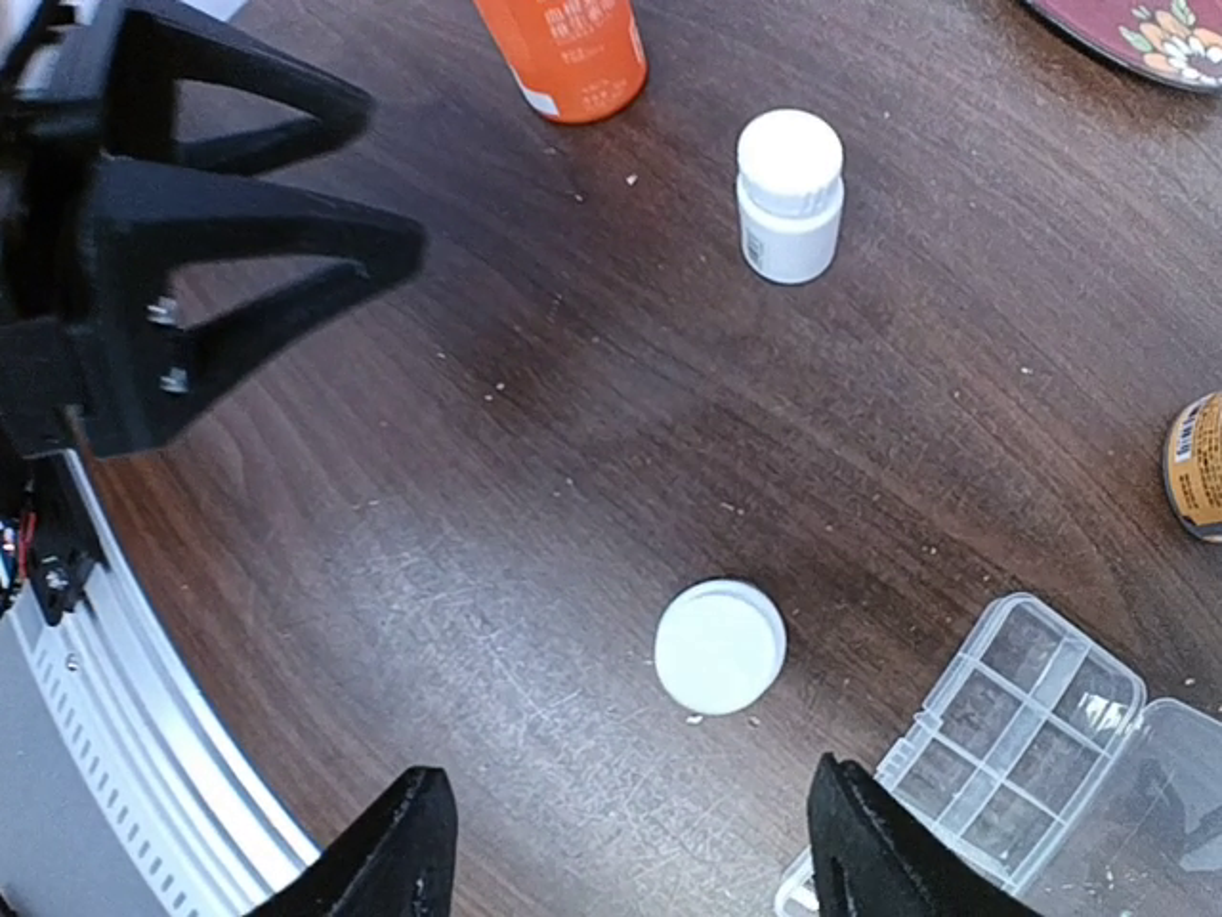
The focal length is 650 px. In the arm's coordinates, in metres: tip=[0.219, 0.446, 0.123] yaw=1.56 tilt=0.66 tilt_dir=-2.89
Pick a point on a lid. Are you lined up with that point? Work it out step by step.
Lid: at (1075, 791)
Where the gripper would land if lowered straight down: (700, 697)
Error right in the picture ≈ 0.127 m
Error up in the picture ≈ -0.044 m
Picture right, in the arm's axes = (cos(yaw), sin(yaw)) = (cos(1.56), sin(1.56)) = (0.011, 1.000)
Picture up, in the arm's axes = (-sin(yaw), cos(yaw)) = (-1.000, 0.011)
Move = error right × picture right + error up × picture up = 0.127 × (0.011, 1.000) + (-0.044) × (-1.000, 0.011) = (0.045, 0.127) m
Target = tip + move = (0.219, 0.446) + (0.045, 0.127) = (0.264, 0.573) m
Distance to move = √(0.045² + 0.127²) = 0.135 m
Lined up (within 0.02 m)? 0.135 ≥ 0.02, so no
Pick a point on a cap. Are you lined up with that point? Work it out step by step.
Cap: at (718, 650)
Where the gripper would land if lowered straight down: (700, 697)
Error right in the picture ≈ 0.011 m
Error up in the picture ≈ 0.020 m
Picture right, in the arm's axes = (cos(yaw), sin(yaw)) = (cos(1.56), sin(1.56)) = (0.011, 1.000)
Picture up, in the arm's axes = (-sin(yaw), cos(yaw)) = (-1.000, 0.011)
Move = error right × picture right + error up × picture up = 0.011 × (0.011, 1.000) + 0.020 × (-1.000, 0.011) = (-0.020, 0.011) m
Target = tip + move = (0.219, 0.446) + (-0.020, 0.011) = (0.199, 0.457) m
Distance to move = √((-0.020)² + 0.011²) = 0.023 m
Lined up (within 0.02 m)? 0.023 ≥ 0.02, so no
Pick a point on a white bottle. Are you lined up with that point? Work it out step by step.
White bottle: at (791, 153)
Where the gripper would land if lowered straight down: (700, 697)
Error right in the picture ≈ 0.039 m
Error up in the picture ≈ 0.147 m
Picture right, in the arm's axes = (cos(yaw), sin(yaw)) = (cos(1.56), sin(1.56)) = (0.011, 1.000)
Picture up, in the arm's axes = (-sin(yaw), cos(yaw)) = (-1.000, 0.011)
Move = error right × picture right + error up × picture up = 0.039 × (0.011, 1.000) + 0.147 × (-1.000, 0.011) = (-0.147, 0.041) m
Target = tip + move = (0.219, 0.446) + (-0.147, 0.041) = (0.072, 0.487) m
Distance to move = √((-0.147)² + 0.041²) = 0.153 m
Lined up (within 0.02 m)? 0.153 ≥ 0.02, so no
